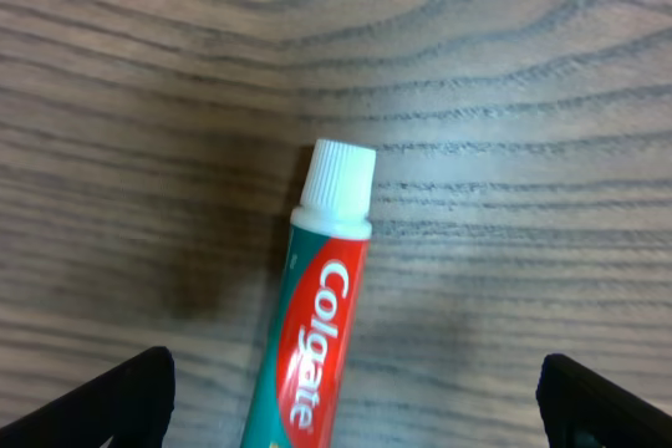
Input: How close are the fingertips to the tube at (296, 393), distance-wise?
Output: 1.8 cm
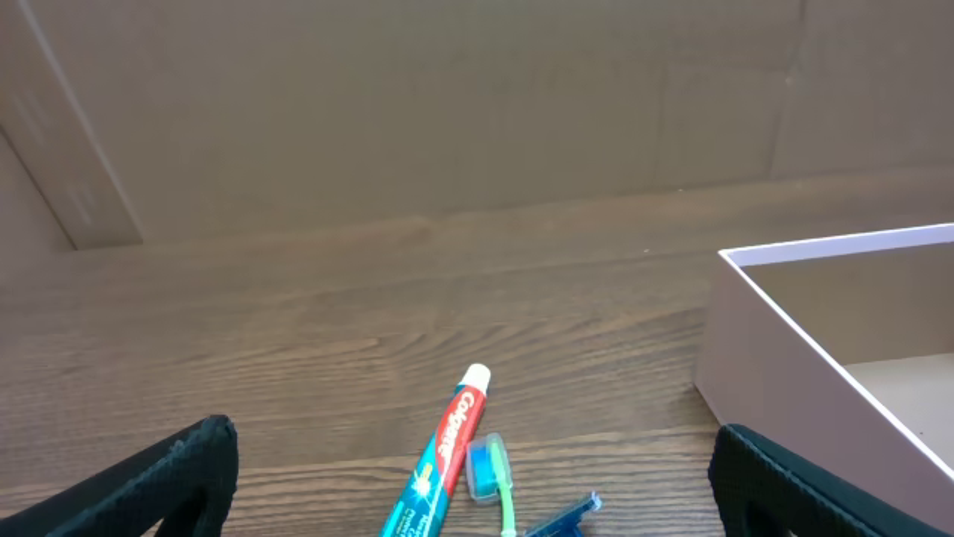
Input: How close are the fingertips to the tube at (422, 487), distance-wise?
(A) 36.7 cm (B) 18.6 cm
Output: (B)
